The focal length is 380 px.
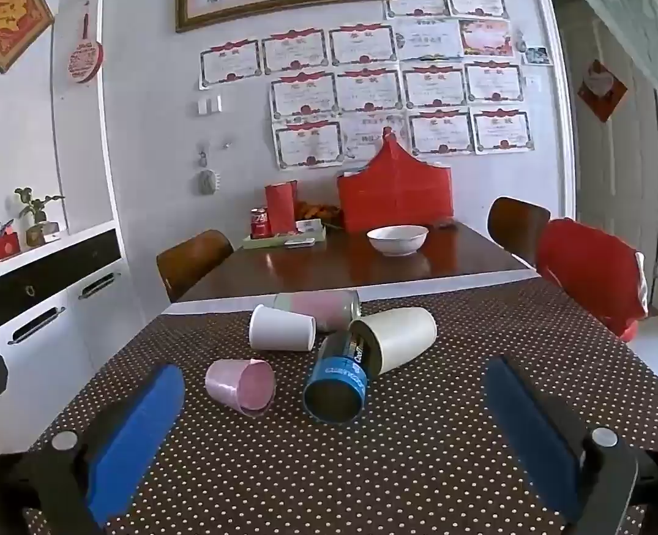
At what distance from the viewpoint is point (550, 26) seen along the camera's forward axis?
125.8 cm

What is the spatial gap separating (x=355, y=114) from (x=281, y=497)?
144.6 centimetres

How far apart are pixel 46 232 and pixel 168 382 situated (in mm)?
1512

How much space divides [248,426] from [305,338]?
178mm

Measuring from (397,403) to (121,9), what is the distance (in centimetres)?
205.0

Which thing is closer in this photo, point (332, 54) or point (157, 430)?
point (157, 430)

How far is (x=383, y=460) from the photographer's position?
0.339m

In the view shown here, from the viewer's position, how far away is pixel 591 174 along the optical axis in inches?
82.11

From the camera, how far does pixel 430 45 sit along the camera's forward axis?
4.448 feet

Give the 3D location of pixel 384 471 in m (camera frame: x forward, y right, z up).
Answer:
(0.324, 0.052, -0.198)

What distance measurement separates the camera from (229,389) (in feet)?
1.364

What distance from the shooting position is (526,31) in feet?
4.220

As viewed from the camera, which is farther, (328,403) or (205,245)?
(205,245)

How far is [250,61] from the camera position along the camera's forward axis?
1.421m

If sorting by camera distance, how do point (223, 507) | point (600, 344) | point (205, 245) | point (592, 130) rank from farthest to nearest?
point (592, 130) → point (205, 245) → point (600, 344) → point (223, 507)

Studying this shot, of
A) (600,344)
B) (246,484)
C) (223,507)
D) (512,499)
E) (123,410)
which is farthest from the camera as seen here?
(600,344)

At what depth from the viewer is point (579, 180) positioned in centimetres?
220.9

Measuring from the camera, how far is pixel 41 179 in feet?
4.752

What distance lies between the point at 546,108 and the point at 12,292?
2.256 m

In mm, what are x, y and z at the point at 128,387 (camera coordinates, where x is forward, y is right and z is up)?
(501, -307, -186)

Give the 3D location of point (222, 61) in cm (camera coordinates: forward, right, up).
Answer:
(142.4, -46.8, 89.2)

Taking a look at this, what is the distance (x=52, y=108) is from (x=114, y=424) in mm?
2169

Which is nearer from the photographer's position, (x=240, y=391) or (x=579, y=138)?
(x=240, y=391)
